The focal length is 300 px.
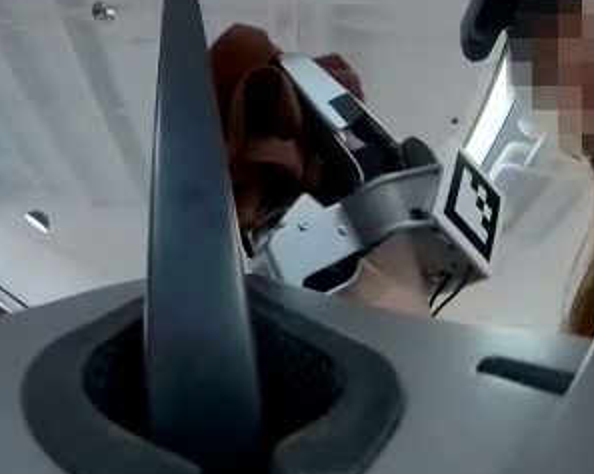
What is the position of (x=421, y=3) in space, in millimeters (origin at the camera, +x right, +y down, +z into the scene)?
(1043, -1593, 1841)

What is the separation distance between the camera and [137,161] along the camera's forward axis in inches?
164.23

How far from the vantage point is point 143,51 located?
2.532 metres

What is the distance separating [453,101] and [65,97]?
4.673 metres

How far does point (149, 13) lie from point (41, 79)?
7.340 ft

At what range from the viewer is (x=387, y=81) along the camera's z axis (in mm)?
2429

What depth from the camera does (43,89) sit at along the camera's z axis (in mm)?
2944

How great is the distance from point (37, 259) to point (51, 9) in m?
5.084

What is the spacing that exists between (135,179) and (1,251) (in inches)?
147.10

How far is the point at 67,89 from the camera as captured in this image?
293.1 cm

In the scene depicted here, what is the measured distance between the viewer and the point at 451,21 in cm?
193.2

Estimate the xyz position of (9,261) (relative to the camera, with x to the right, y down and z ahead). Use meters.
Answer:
(-5.718, 1.001, 4.720)

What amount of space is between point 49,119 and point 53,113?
0.214 meters

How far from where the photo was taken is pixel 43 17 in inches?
79.89

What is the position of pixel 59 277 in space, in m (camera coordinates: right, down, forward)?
(-4.565, 1.142, 5.099)

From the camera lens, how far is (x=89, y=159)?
415.4 cm

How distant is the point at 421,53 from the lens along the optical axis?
2.175 m
